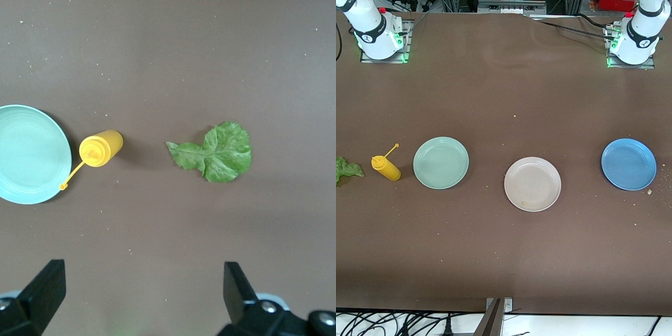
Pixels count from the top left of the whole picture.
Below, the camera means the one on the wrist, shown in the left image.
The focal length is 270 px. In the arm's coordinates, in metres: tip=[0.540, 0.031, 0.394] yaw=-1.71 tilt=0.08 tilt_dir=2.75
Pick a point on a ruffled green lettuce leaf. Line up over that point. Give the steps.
Ruffled green lettuce leaf: at (213, 152)
Spot straight below the gripper: (161, 160)
Gap right in the picture ~ 0.103 m
Gap up in the picture ~ 0.017 m
Picture right, in the arm's axes = (cos(yaw), sin(yaw)) = (cos(-1.71), sin(-1.71)) = (-0.139, -0.990)
Picture up, in the arm's axes = (-sin(yaw), cos(yaw)) = (0.990, -0.139)
Move = gap right * picture right + gap up * picture up = 0.103 * (-0.139, -0.990) + 0.017 * (0.990, -0.139) = (0.003, -0.104) m
Goal = tip + move = (0.540, 0.031) + (0.003, -0.104) = (0.543, -0.073) m
Distance to move = sqrt(0.003**2 + (-0.104)**2) = 0.104 m
Lined up already (within 0.02 m)? 0.104 >= 0.02, so no
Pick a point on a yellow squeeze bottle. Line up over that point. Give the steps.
Yellow squeeze bottle: at (100, 148)
Spot straight below the gripper: (161, 160)
Gap right in the picture ~ -0.085 m
Gap up in the picture ~ 0.044 m
Picture right, in the arm's axes = (cos(yaw), sin(yaw)) = (cos(-1.71), sin(-1.71)) = (-0.139, -0.990)
Picture up, in the arm's axes = (-sin(yaw), cos(yaw)) = (0.990, -0.139)
Move = gap right * picture right + gap up * picture up = -0.085 * (-0.139, -0.990) + 0.044 * (0.990, -0.139) = (0.055, 0.078) m
Goal = tip + move = (0.540, 0.031) + (0.055, 0.078) = (0.595, 0.109) m
Distance to move = sqrt(0.055**2 + 0.078**2) = 0.095 m
Lined up already (within 0.02 m)? 0.095 >= 0.02, so no
